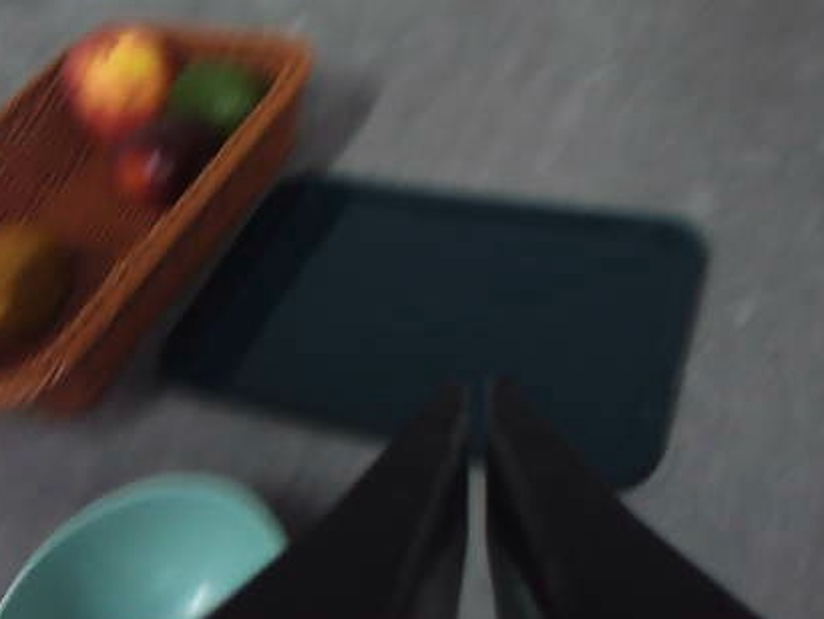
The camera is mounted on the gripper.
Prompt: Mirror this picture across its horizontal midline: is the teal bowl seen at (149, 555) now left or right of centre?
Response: left

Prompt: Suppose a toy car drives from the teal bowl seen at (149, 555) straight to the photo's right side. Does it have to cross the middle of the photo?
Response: yes

